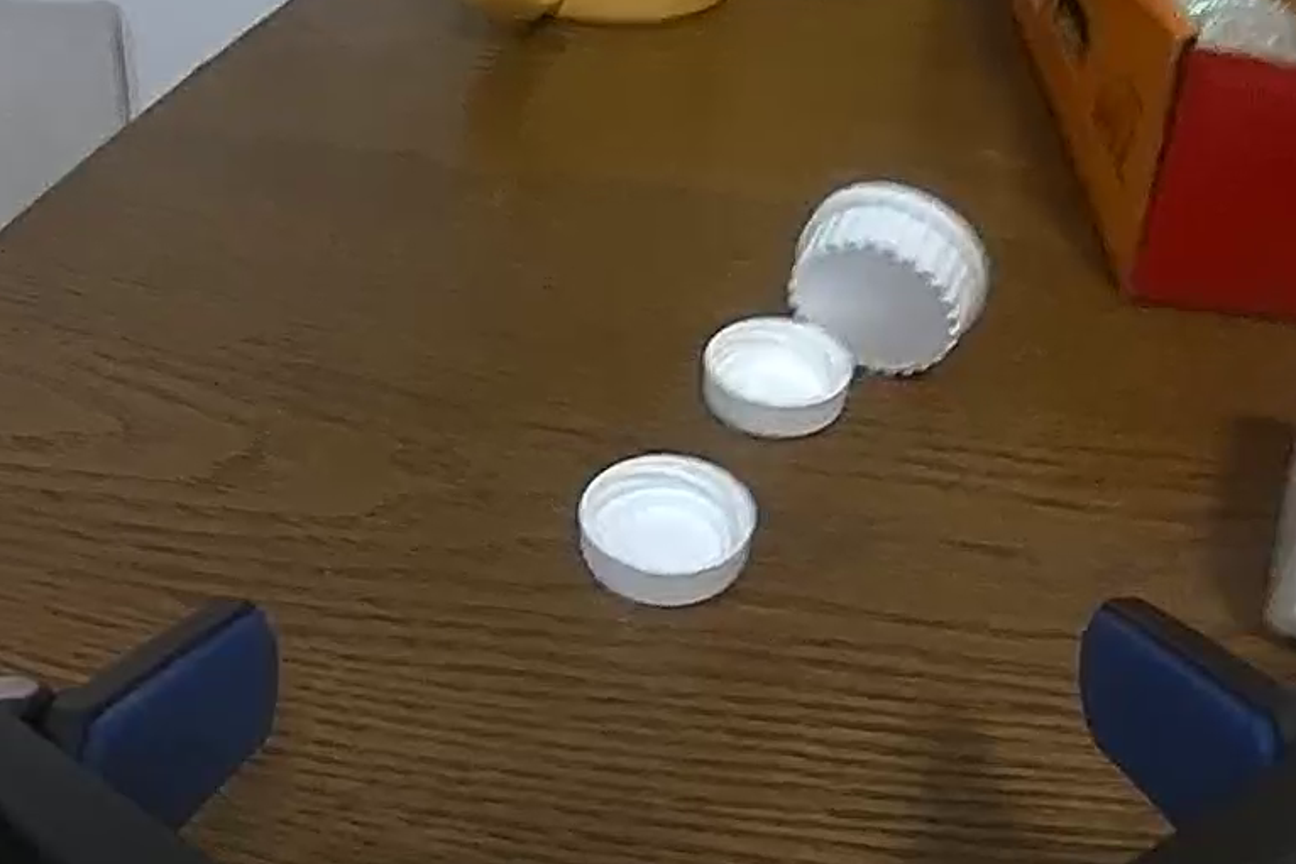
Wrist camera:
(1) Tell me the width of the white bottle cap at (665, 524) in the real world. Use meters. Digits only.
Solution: 0.030
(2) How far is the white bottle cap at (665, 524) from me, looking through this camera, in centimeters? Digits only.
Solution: 21.7
